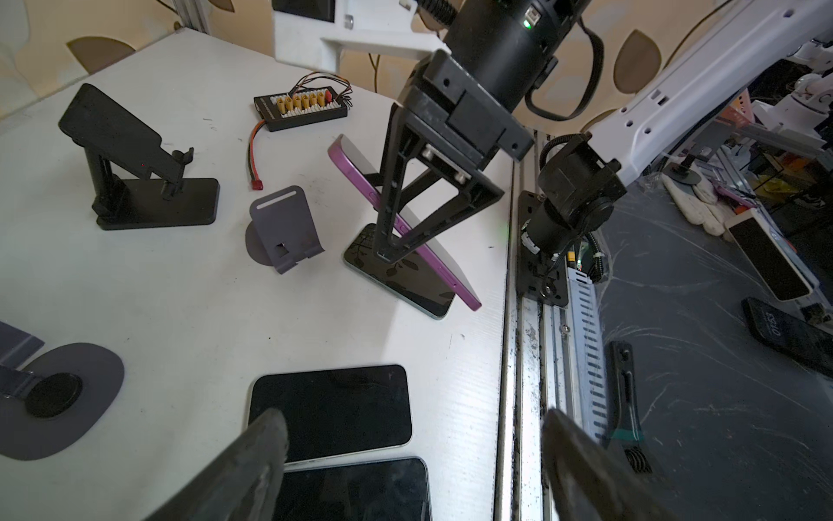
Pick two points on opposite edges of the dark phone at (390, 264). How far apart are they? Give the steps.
Physical size ≈ 14.6 cm
Endpoints: (354, 239), (449, 306)
Size in the image = √((449 - 354)² + (306 - 239)²) = 116 px
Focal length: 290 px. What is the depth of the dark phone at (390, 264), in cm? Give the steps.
Distance from the camera = focal length × physical size / size in the image = 290 × 14.6 / 116 = 36.5 cm
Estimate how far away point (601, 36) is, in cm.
50.3
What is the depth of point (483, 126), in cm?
14.2
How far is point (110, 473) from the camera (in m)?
0.23
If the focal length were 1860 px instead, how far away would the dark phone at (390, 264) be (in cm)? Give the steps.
Distance from the camera = focal length × physical size / size in the image = 1860 × 14.6 / 116 = 234.1 cm
